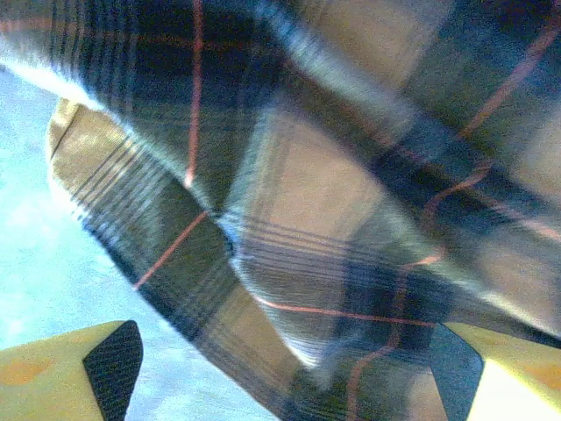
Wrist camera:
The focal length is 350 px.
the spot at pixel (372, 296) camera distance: 17.5 centimeters.
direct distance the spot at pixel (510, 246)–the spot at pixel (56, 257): 23.2 centimeters.
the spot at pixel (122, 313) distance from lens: 17.5 centimeters.
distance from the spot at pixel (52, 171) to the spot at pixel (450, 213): 19.1 centimeters.
